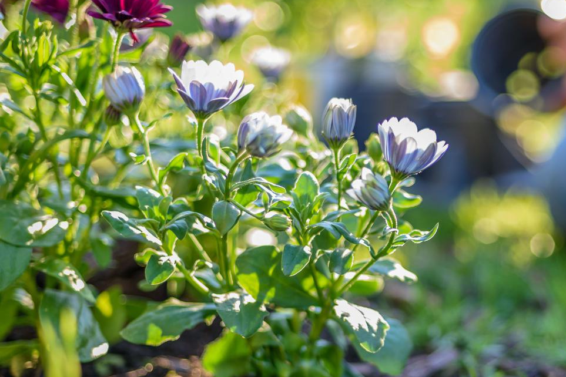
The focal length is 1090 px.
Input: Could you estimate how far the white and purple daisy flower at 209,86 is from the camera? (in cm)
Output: 56.3 cm
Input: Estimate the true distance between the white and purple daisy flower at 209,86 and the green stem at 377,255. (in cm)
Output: 12.5 cm
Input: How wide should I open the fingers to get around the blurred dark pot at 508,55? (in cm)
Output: 11.1 cm
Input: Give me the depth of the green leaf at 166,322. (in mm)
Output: 630 mm
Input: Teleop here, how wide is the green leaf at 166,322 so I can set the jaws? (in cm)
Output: 2.1 cm
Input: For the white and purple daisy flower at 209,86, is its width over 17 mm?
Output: yes
